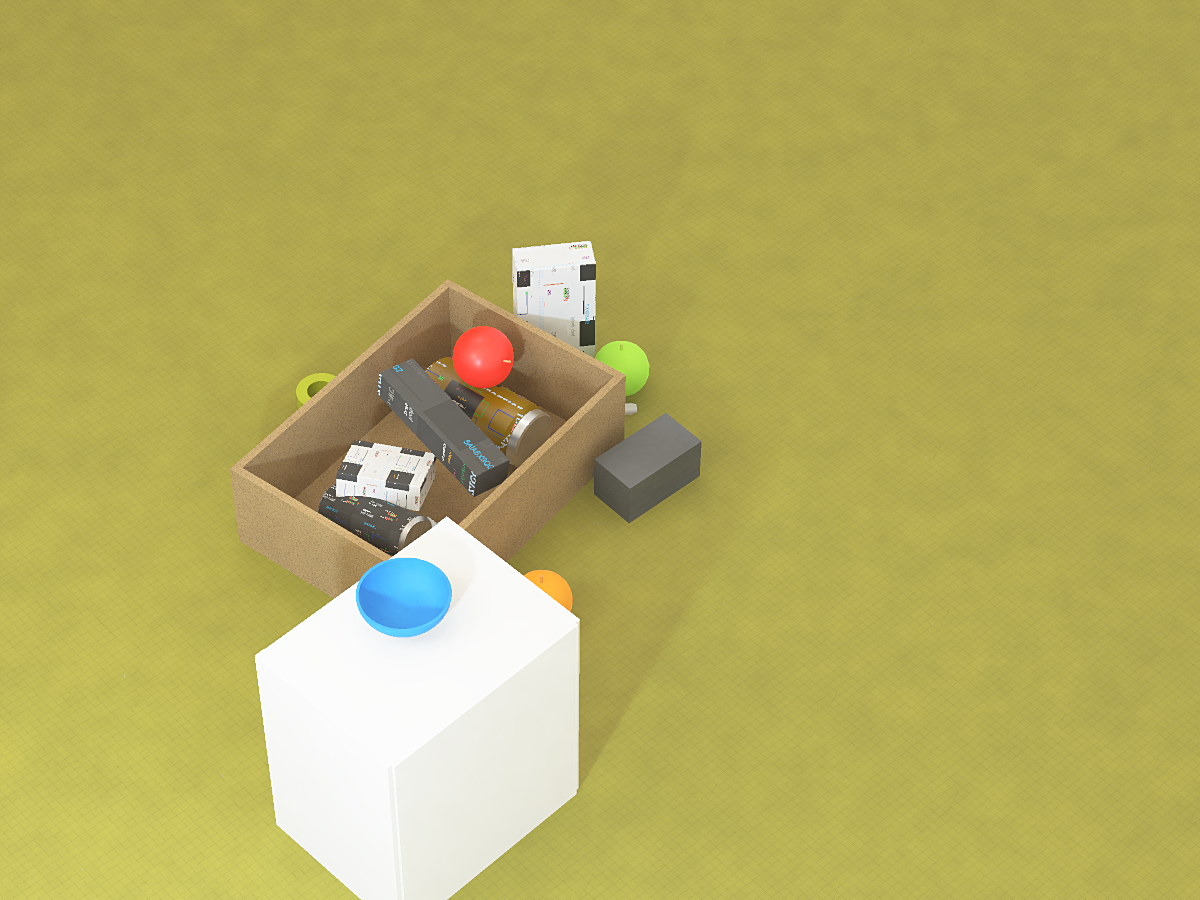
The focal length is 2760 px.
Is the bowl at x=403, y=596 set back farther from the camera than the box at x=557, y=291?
No

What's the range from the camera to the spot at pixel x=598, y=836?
9.4 ft

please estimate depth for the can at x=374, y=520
9.9 ft

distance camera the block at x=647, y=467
10.3 ft

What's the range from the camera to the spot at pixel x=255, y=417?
10.7 ft

